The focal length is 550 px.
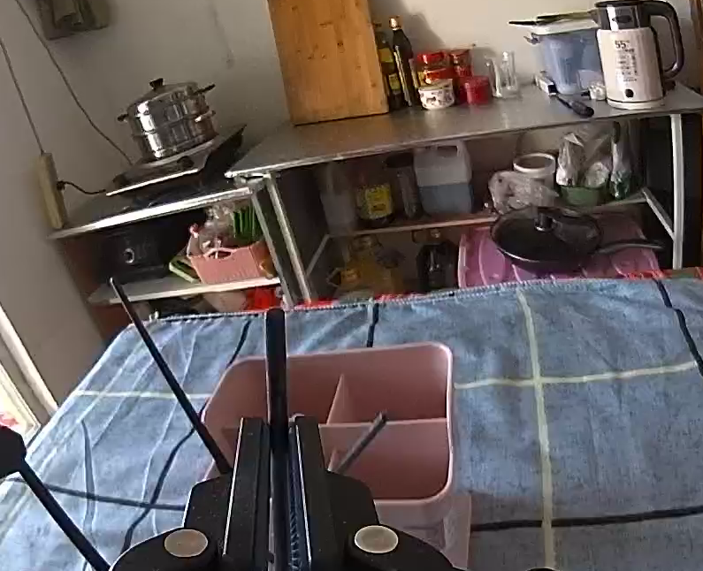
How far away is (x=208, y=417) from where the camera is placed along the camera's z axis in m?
0.32

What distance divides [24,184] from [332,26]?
40.41 inches

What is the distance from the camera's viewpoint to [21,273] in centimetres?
138.2

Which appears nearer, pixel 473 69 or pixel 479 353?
pixel 479 353

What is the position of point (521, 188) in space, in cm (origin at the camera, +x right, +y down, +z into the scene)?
(48.8, -27.3, 148.6)

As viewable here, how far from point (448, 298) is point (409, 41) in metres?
1.14

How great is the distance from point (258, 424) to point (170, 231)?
1.57 meters

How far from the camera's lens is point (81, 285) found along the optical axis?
160.9 centimetres

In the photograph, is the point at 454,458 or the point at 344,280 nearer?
the point at 454,458

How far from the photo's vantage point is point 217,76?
165.2 centimetres

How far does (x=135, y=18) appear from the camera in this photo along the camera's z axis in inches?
61.88

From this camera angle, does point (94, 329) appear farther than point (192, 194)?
Yes

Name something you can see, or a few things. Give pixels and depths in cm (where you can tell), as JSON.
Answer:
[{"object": "pink divided utensil holder", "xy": [355, 411]}, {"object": "black chopstick", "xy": [276, 376]}, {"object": "cloth", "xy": [630, 411], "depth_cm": 40.4}]

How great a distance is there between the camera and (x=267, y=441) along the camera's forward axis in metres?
0.11

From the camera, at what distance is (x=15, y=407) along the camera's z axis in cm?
148.4

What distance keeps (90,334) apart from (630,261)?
1.63 meters

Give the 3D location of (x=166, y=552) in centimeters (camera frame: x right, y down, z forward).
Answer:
(-2.7, 4.1, 7.2)

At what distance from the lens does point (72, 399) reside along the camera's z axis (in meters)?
0.62
